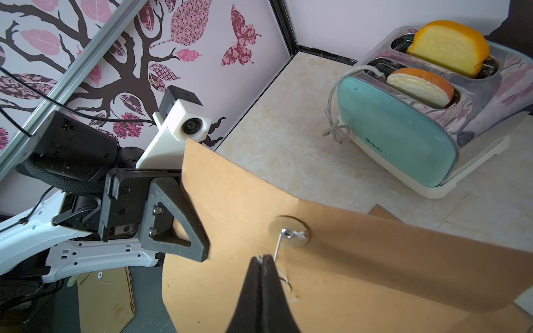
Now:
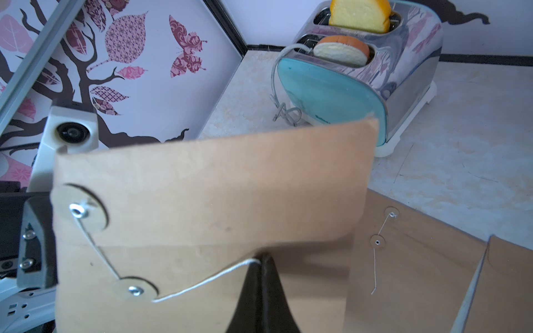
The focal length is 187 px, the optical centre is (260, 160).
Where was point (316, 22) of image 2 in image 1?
[393, 46]
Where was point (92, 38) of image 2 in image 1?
[160, 17]
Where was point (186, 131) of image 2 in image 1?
[222, 119]
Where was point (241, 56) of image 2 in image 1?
[290, 55]
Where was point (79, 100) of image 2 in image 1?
[138, 74]
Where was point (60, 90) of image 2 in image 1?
[124, 61]
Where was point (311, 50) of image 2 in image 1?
[384, 76]
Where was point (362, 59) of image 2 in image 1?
[443, 100]
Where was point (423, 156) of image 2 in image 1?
[477, 209]
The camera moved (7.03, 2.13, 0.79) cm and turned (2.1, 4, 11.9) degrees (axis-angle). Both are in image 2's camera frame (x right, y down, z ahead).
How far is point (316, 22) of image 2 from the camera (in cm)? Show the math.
Match in image 1: (393, 46)
Lens distortion: small, but non-square pixels can throw off triangulation
Depth ≈ 37.1 cm
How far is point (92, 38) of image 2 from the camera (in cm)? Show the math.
Match in image 1: (160, 17)
Lens distortion: small, but non-square pixels can throw off triangulation
Depth ≈ 49.9 cm
